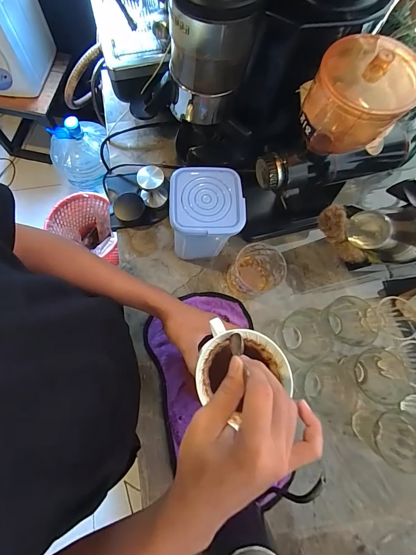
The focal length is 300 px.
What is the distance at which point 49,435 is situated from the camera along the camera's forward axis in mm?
232

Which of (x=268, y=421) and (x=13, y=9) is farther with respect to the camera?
(x=13, y=9)

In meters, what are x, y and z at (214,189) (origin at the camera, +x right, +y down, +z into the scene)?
(0.004, -0.135, 0.429)

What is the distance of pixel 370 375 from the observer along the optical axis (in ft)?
1.95

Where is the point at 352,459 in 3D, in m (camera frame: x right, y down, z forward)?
(0.222, 0.280, 0.584)

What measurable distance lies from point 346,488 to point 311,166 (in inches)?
20.04

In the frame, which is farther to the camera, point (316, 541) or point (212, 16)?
point (316, 541)

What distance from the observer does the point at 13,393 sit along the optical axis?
0.20m

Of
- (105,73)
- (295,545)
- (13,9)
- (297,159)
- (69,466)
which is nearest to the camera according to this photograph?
(69,466)

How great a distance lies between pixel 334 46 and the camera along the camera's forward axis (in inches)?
12.22

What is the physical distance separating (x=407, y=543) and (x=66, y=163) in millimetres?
1378

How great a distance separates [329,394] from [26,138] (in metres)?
1.80

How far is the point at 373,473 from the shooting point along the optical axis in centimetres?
58.1

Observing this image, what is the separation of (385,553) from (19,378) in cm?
61.1

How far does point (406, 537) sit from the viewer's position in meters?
0.57

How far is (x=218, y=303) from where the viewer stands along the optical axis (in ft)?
1.92

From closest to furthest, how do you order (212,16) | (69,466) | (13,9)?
(69,466), (212,16), (13,9)

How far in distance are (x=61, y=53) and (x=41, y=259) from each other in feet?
4.53

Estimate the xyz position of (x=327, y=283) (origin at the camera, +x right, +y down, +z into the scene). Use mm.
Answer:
(216, -4, 627)

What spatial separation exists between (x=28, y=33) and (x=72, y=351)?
131.8 cm

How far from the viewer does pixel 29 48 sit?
979 millimetres

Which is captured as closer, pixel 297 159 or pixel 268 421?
pixel 268 421

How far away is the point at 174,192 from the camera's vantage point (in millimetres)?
430
